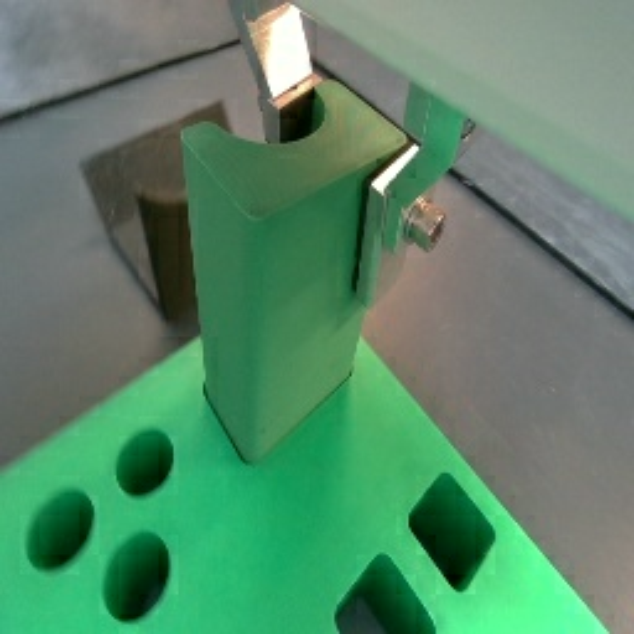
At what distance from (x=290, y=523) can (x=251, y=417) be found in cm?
3.5

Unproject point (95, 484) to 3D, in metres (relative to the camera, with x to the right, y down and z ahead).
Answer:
(-0.081, 0.047, 0.146)

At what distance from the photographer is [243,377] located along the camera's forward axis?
0.422 ft

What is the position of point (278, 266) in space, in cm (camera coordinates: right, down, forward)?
(-0.8, -1.1, 10.4)

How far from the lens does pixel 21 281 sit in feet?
0.841

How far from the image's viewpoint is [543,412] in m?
0.244

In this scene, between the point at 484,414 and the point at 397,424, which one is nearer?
the point at 397,424

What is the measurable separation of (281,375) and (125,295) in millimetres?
170

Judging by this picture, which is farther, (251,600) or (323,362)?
(323,362)

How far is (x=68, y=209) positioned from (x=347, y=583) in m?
0.288

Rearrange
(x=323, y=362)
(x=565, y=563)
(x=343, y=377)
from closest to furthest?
(x=323, y=362) < (x=343, y=377) < (x=565, y=563)

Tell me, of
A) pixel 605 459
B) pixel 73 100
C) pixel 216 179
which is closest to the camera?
pixel 216 179

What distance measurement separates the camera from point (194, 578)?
13.3 cm

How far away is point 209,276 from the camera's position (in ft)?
0.398

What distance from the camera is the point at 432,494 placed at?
17.1cm

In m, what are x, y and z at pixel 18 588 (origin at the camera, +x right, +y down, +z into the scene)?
(-0.095, 0.066, 0.126)

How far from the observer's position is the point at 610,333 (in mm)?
285

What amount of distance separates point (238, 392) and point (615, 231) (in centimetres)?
31.7

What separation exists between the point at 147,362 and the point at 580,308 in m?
0.313

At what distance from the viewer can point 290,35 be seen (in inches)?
4.84

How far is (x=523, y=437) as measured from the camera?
0.233 m

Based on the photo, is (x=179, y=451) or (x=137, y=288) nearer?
(x=179, y=451)
